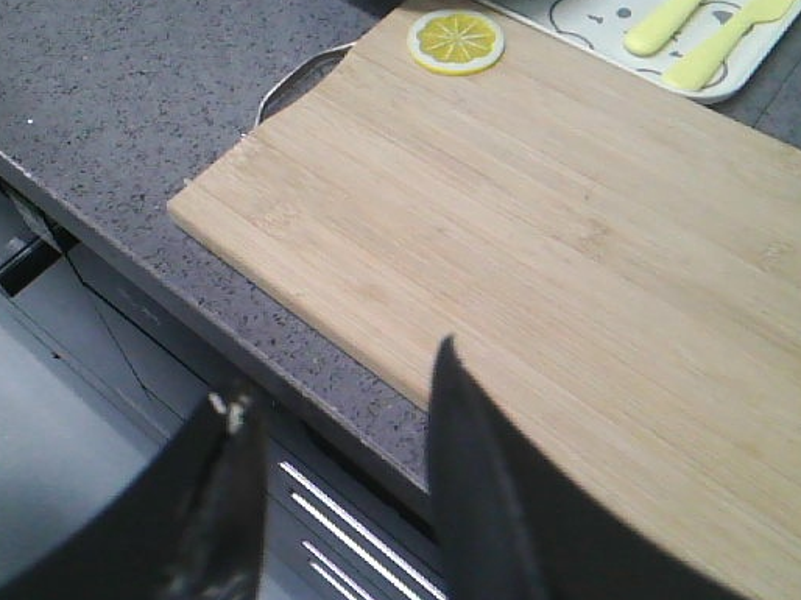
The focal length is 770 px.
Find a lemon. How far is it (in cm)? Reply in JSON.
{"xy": [454, 42], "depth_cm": 46.7}
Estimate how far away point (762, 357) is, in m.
0.342
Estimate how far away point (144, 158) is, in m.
0.445
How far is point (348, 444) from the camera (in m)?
0.358
